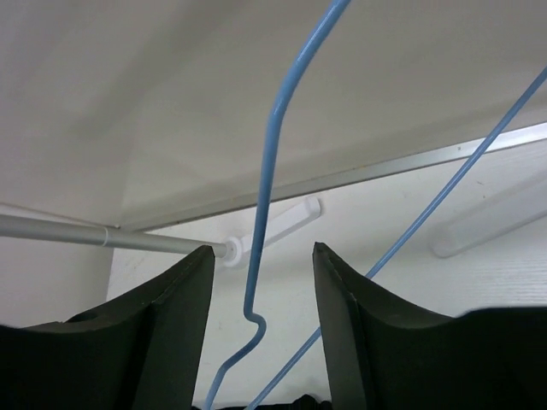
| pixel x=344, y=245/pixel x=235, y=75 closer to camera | pixel x=235, y=75 |
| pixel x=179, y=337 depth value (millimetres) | 94 |
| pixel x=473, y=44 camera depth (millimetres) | 260 |
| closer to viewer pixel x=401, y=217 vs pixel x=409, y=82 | pixel x=409, y=82 |
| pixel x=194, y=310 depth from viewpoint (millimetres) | 111 |
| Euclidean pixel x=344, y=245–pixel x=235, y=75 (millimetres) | 287 |
